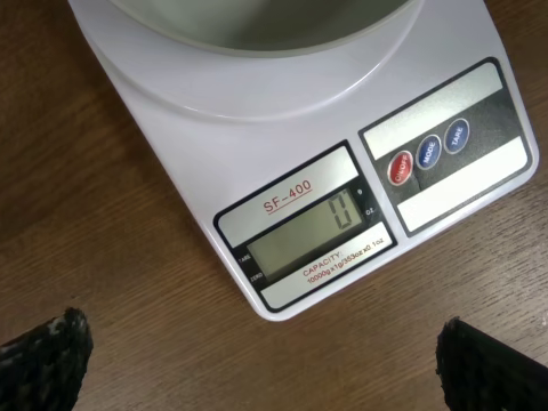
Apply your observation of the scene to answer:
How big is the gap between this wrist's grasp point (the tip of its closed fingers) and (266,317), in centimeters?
8.1

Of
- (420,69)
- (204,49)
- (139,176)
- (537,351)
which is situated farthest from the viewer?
(537,351)

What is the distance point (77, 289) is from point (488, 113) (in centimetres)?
21.2

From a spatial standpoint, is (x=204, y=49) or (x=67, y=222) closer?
(x=204, y=49)

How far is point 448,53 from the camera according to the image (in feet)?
0.519

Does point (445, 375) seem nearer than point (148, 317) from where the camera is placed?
Yes

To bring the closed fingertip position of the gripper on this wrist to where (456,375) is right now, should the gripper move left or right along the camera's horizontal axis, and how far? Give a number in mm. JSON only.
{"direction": "right", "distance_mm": 46}

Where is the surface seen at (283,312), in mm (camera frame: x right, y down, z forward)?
(5, 50, 174)

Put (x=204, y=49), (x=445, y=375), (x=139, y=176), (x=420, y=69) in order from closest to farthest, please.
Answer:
(x=445, y=375) → (x=204, y=49) → (x=420, y=69) → (x=139, y=176)

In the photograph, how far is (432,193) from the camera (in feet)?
0.561

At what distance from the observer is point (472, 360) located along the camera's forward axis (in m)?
0.084

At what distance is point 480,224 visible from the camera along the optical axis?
192 millimetres

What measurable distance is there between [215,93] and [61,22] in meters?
0.091

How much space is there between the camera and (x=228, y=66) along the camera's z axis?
0.140 metres

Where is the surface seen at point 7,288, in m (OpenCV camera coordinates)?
(-0.133, 0.041, 0.182)

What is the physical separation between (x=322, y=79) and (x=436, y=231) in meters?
0.090

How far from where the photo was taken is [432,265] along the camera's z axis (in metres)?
0.193

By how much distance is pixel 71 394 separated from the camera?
0.085 m

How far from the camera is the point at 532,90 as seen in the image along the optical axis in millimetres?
185

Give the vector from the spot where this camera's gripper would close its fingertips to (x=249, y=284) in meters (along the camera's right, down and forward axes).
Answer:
(-0.010, 0.002, 0.074)

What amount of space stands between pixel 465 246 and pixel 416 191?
0.050m

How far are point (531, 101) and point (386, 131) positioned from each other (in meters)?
0.087

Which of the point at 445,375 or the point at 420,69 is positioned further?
the point at 420,69

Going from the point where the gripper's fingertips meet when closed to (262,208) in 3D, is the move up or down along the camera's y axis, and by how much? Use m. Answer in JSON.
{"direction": "up", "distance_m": 0.033}

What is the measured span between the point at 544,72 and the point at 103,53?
0.205 meters

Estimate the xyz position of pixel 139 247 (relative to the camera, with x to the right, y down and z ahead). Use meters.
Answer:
(-0.067, 0.021, 0.183)

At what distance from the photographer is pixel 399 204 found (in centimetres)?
17.0
